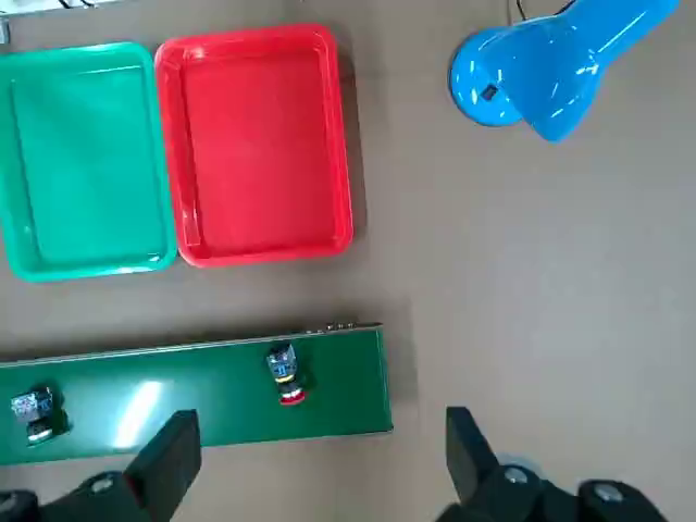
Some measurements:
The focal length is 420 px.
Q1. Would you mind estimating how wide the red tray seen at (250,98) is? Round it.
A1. 26 centimeters wide.

